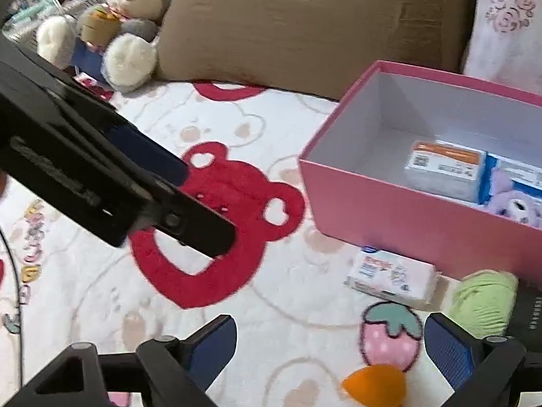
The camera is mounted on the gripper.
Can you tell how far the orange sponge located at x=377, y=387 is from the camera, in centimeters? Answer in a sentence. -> In this image, the depth of the orange sponge located at x=377, y=387 is roughly 28.7 cm.
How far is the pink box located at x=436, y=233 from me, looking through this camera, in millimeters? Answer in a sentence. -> In camera coordinates, the pink box located at x=436, y=233 has a depth of 325 mm.
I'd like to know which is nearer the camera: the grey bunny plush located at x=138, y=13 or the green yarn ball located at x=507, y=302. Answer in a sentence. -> Comparing how far the grey bunny plush located at x=138, y=13 and the green yarn ball located at x=507, y=302 are from the camera, the nearer is the green yarn ball.
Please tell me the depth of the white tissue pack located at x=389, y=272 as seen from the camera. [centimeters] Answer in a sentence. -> Looking through the camera, the white tissue pack located at x=389, y=272 is about 36.0 cm away.
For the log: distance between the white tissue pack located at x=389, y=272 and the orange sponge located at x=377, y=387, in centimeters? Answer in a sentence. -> The orange sponge located at x=377, y=387 lies at a distance from the white tissue pack located at x=389, y=272 of about 11.5 cm.
